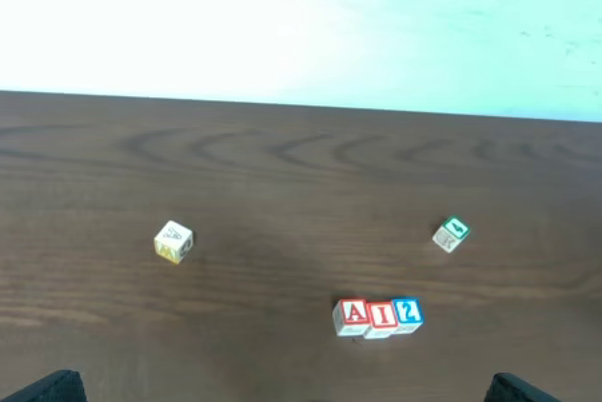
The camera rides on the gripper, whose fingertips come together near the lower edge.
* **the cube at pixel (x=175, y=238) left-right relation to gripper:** Left.
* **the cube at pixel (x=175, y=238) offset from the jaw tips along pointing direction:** 352 millimetres.
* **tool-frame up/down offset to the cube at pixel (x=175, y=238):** 132 millimetres down.
